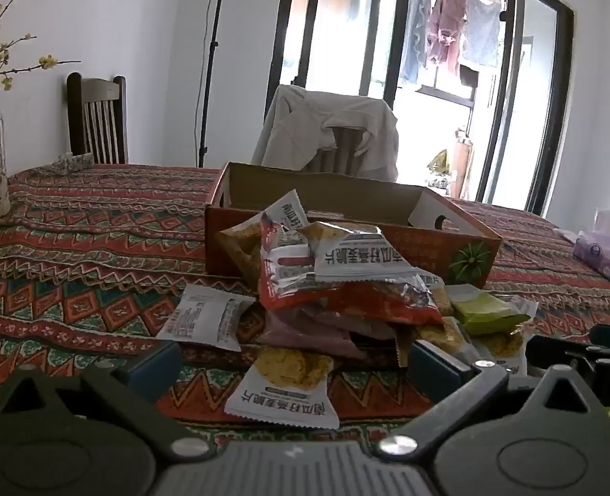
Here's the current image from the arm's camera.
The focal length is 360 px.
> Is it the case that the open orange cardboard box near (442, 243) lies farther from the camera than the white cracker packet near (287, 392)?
yes
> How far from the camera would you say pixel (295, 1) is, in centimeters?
Pixel (295, 1) sits about 180.2 centimeters away.
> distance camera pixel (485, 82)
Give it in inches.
I'd say 131.3 inches.
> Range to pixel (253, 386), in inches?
Approximately 8.0 inches.
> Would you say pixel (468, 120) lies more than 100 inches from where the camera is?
yes
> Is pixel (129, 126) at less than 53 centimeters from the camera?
no
